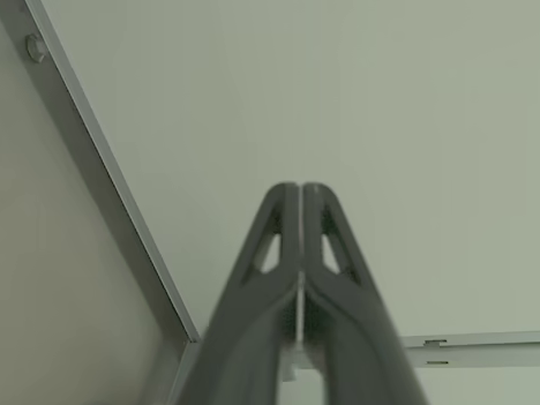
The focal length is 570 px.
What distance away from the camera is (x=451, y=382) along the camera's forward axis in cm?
92.8

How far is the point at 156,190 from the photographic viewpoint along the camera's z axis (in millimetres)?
791

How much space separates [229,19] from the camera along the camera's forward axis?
626 mm

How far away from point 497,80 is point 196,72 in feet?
1.149

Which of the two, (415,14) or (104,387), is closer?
(415,14)

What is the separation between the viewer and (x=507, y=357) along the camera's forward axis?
877mm

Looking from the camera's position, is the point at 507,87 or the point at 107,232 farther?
the point at 107,232

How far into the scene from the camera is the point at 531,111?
0.628 metres

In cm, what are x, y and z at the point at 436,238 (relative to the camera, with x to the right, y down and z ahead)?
(22.8, 4.8, 76.0)

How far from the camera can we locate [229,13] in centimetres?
62.3

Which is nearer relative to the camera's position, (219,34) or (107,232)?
(219,34)

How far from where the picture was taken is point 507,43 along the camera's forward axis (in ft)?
1.922

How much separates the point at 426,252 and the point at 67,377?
0.515 m

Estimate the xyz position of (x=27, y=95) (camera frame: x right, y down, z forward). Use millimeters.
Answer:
(-319, -143, 735)

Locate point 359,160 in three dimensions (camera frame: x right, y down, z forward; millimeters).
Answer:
(115, -54, 709)

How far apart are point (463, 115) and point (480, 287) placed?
11.05 inches

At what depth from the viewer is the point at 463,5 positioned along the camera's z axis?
57.1cm

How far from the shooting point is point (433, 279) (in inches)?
31.70

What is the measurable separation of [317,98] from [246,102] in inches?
3.50

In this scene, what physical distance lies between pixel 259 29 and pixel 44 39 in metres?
0.299

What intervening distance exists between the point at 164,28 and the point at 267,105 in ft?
0.499

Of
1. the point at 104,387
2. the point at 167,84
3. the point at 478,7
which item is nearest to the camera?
the point at 478,7

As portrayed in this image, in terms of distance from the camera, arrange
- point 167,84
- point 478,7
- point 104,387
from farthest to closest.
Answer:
point 104,387
point 167,84
point 478,7
